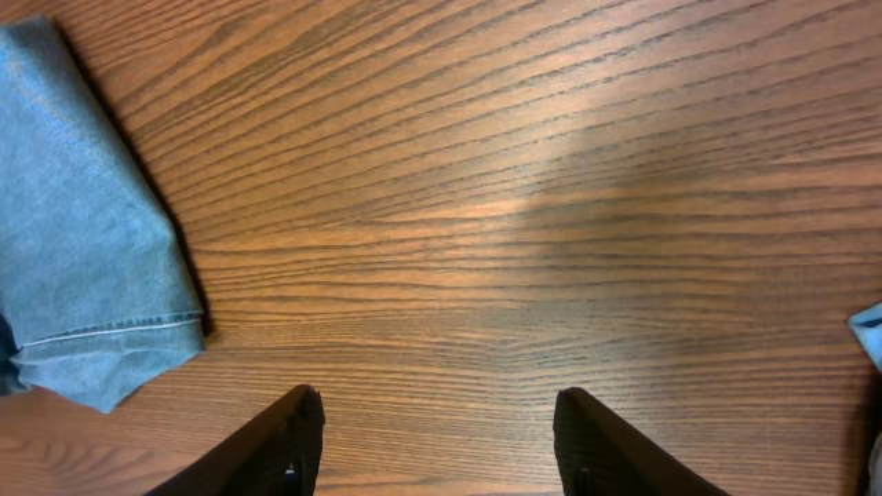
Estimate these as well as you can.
my fingertips and the denim near x=99, y=302, less than 0.24 m apart? (Y/N)

N.

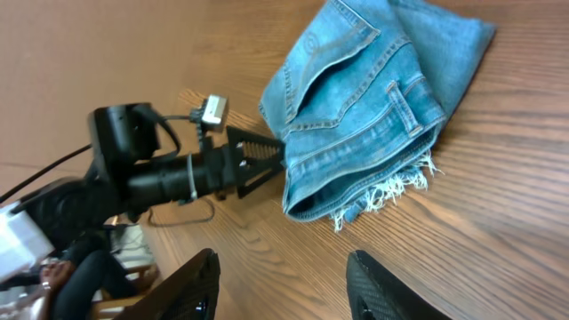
my fingertips and the denim near x=366, y=89, less than 0.1 m apart? (Y/N)

N.

